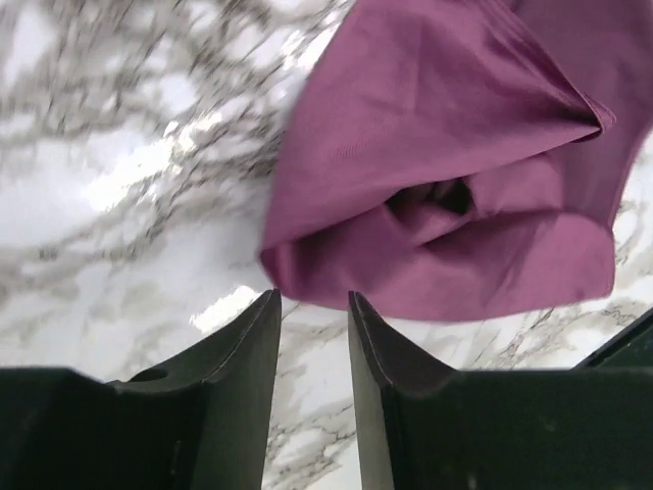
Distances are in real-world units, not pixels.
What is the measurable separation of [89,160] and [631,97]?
0.371 meters

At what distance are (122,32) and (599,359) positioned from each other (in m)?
0.448

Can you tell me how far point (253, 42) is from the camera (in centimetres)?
22.9

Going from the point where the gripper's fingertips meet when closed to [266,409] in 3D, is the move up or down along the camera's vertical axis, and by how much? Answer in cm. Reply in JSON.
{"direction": "down", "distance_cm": 3.0}

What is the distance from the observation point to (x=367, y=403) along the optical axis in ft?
0.285

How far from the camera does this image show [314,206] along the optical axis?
0.750 ft

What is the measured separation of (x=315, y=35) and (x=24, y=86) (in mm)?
160

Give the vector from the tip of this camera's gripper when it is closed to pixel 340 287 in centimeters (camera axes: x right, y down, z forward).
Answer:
(1.3, 0.4, 9.1)

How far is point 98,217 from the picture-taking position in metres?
0.232

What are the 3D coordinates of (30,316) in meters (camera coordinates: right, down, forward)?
(-0.179, 0.040, 0.236)

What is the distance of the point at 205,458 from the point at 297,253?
182 mm

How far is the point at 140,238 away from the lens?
0.240 meters

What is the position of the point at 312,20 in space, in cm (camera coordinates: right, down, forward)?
(-1.0, -13.5, 23.3)

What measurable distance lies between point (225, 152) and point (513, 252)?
0.194 meters

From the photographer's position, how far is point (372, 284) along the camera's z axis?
0.784 feet

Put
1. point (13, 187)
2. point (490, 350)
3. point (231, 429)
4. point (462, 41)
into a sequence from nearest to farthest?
point (231, 429) → point (13, 187) → point (462, 41) → point (490, 350)

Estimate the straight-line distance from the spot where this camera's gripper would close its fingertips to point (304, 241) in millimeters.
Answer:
101

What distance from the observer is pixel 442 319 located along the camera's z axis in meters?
0.281

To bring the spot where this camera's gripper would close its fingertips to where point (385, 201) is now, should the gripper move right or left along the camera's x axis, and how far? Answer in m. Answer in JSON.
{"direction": "right", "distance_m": 0.041}

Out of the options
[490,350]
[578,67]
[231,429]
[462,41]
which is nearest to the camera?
[231,429]

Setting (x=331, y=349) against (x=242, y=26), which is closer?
(x=242, y=26)

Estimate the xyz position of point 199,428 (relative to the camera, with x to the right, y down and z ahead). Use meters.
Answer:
(-0.020, 0.028, 0.062)

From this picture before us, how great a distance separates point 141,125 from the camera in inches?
8.88

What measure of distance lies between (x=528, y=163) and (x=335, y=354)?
18.8cm

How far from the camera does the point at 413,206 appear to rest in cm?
25.0

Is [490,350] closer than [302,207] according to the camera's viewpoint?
No

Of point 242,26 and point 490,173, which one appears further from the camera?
point 490,173
